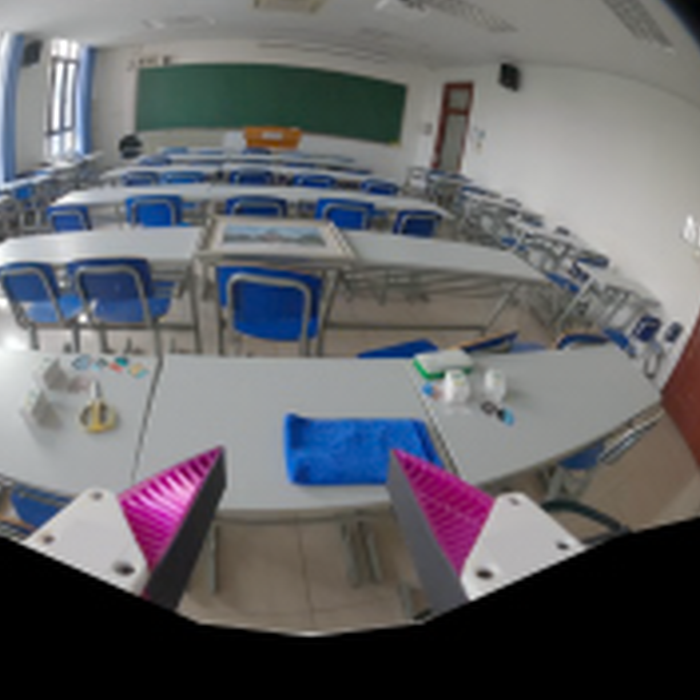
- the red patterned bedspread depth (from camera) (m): Can't see any red patterned bedspread
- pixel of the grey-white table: (244, 403)
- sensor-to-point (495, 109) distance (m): 4.3
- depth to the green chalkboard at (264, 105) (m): 5.4
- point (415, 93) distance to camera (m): 5.9
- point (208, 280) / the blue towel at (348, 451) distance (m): 2.3
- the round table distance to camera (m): Not in this picture
